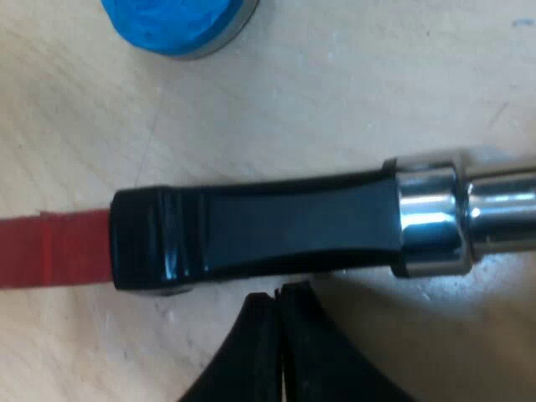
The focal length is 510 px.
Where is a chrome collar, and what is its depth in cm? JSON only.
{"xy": [427, 218], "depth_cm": 9.8}
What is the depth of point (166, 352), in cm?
15.3
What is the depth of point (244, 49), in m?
0.144
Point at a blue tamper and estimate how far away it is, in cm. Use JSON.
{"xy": [176, 21], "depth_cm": 13.7}
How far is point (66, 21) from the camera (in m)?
0.175
